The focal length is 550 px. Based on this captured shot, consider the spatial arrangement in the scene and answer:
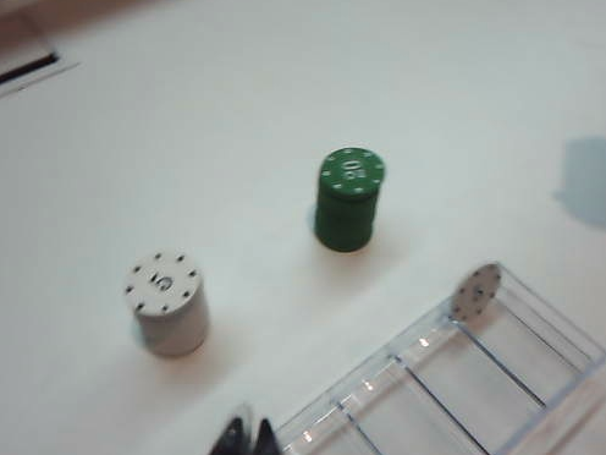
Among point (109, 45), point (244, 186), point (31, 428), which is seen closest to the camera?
point (31, 428)

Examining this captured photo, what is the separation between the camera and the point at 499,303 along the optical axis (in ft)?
1.08

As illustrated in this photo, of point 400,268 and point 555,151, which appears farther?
point 555,151

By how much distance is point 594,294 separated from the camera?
333 millimetres

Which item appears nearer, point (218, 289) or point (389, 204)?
point (218, 289)

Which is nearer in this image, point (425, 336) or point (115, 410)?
point (115, 410)

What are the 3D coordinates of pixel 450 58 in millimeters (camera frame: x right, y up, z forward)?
(128, 147, 481)

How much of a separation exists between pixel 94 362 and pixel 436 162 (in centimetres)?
26.4

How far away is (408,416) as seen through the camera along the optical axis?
0.29 metres

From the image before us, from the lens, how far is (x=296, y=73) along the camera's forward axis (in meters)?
0.47

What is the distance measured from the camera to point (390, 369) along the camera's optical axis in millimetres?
305

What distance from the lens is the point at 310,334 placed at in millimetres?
321

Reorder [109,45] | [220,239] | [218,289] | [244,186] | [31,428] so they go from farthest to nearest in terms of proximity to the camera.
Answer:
[109,45] → [244,186] → [220,239] → [218,289] → [31,428]

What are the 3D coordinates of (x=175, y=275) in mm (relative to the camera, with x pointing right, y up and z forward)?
(-65, -25, 284)

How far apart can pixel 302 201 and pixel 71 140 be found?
0.19 metres

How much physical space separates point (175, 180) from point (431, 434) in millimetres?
239

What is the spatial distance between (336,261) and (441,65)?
0.737 ft

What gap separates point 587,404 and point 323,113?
270 millimetres

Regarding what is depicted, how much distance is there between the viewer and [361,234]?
0.34 metres

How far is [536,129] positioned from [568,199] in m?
0.07

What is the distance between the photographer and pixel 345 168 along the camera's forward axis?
0.33 meters

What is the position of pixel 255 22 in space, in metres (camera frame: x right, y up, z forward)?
(-0.044, 0.192, 0.519)

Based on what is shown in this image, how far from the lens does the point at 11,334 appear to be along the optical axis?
325 millimetres
